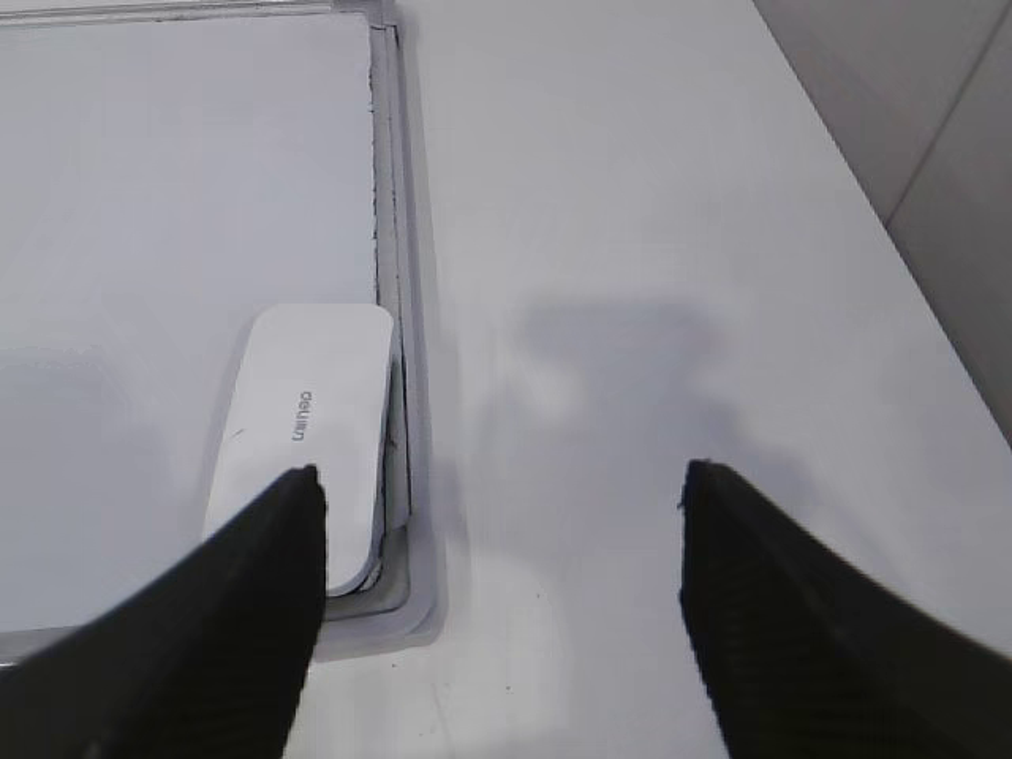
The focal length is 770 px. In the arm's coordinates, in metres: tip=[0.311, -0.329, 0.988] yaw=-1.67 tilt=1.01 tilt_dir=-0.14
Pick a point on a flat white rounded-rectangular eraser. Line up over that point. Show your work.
Flat white rounded-rectangular eraser: at (307, 435)
Spot straight below the gripper: (461, 720)
Error right in the image ≈ -0.066 m
Error up in the image ≈ 0.103 m
Image right, in the arm's axes = (cos(yaw), sin(yaw)) = (cos(-1.67), sin(-1.67)) = (-0.099, -0.995)
Image up, in the arm's axes = (-sin(yaw), cos(yaw)) = (0.995, -0.099)
Move = error right · image right + error up · image up = -0.066 · (-0.099, -0.995) + 0.103 · (0.995, -0.099) = (0.109, 0.055) m
Goal = tip + move = (0.311, -0.329) + (0.109, 0.055) = (0.420, -0.274) m
Distance to move = √(0.109² + 0.055²) = 0.122 m
Lined up to begin with (within 0.02 m)? 0.122 ≥ 0.02, so no
